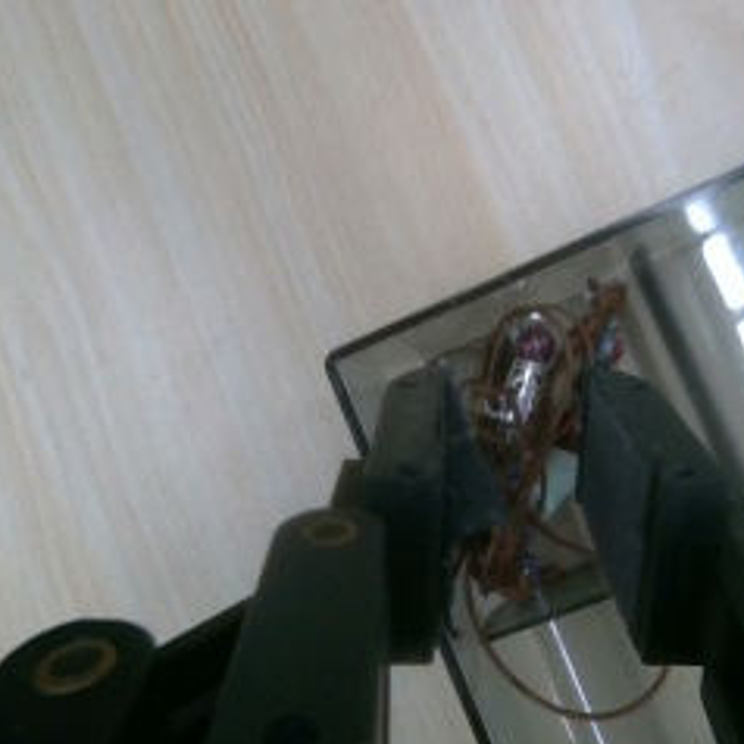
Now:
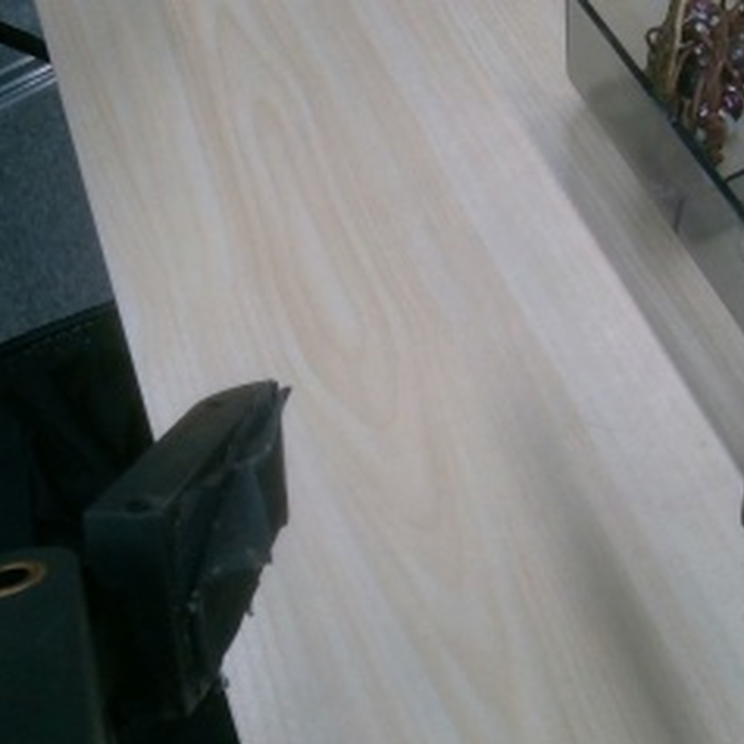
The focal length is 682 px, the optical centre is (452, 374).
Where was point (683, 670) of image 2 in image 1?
out of view
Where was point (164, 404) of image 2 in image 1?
out of view
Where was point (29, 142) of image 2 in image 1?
out of view
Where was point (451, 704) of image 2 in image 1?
out of view
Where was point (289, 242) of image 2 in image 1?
[75, 509]
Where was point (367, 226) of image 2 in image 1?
[160, 501]
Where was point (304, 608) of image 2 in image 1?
out of view
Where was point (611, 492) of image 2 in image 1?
out of view
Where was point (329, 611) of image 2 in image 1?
out of view
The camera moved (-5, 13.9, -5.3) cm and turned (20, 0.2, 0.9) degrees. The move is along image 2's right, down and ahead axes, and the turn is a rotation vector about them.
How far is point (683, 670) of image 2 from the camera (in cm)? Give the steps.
Same point in image 1: out of view, so can't triangulate
Depth by eye: about 15.5 cm
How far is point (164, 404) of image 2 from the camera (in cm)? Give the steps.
Same point in image 1: out of view, so can't triangulate
Depth by eye: about 19.8 cm
